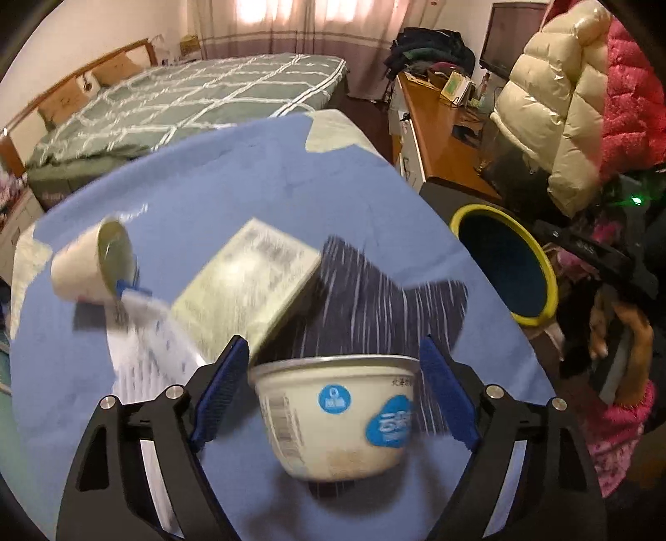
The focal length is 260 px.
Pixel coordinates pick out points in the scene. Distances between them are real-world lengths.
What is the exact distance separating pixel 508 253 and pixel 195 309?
526mm

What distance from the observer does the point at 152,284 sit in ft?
0.65

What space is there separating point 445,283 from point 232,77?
5.363 feet

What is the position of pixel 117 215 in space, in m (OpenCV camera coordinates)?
(-0.270, -0.075, 0.234)

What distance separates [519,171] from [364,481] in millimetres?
724

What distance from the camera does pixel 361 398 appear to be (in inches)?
3.86

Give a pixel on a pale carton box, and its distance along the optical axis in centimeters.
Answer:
[246, 287], 17.4 centimeters

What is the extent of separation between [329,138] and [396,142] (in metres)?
1.23

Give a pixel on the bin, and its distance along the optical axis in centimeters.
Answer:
(536, 258), 36.8 centimeters

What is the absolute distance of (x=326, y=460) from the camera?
0.09m

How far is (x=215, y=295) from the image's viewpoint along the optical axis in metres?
0.17

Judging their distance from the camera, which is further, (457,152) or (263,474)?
(457,152)

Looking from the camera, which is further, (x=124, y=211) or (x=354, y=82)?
(x=354, y=82)

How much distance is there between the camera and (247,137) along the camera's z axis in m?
0.31

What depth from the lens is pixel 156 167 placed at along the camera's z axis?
265 millimetres

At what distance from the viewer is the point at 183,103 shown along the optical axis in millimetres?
871

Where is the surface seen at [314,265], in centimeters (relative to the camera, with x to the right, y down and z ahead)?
(-1.2, -0.6, 19.2)

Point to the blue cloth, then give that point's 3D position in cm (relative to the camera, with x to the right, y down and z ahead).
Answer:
[208, 175], at (-15.1, -12.2, 27.4)

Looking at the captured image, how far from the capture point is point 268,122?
0.33 m

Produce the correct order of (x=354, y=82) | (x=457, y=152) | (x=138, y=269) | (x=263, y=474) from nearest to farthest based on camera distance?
1. (x=263, y=474)
2. (x=138, y=269)
3. (x=457, y=152)
4. (x=354, y=82)

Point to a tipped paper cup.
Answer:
[92, 266]

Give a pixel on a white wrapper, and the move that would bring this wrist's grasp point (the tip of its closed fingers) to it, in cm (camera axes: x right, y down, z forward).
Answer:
(142, 346), offset (-15.9, 2.6, 3.6)

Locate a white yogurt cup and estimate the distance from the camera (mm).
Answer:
[333,420], 95 mm
